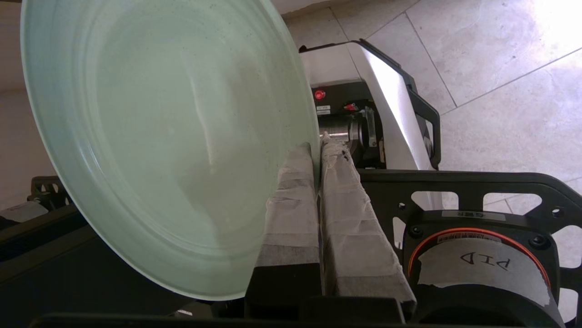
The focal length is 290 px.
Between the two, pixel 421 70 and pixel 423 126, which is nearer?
pixel 423 126

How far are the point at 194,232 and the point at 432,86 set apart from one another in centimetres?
90.4

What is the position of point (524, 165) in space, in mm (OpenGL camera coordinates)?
(708, 0, -888)

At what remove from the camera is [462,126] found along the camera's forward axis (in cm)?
91.6

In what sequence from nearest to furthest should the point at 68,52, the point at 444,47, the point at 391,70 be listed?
the point at 68,52
the point at 391,70
the point at 444,47

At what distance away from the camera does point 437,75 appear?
888 mm

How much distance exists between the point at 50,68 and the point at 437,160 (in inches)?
31.20

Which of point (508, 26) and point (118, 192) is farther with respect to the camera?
point (508, 26)

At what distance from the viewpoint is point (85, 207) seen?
20.4 centimetres

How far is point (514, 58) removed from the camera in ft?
2.60

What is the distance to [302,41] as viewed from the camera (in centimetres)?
101.9

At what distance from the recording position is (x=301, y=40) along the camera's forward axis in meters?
1.02

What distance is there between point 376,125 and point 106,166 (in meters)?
0.68

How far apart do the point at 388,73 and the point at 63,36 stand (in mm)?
678

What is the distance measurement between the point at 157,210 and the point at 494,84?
956 millimetres

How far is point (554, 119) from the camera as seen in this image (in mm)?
809

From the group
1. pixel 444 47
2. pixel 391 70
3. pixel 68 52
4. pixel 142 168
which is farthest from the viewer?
pixel 444 47

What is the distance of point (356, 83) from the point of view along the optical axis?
2.455 feet

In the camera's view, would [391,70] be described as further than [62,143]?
Yes

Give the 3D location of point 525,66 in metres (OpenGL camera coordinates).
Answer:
(0.631, 0.269, -0.788)

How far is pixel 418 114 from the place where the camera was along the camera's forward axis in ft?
2.42

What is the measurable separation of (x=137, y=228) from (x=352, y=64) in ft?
2.15

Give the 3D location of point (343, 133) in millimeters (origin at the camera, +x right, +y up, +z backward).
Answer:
(140, 87, -813)
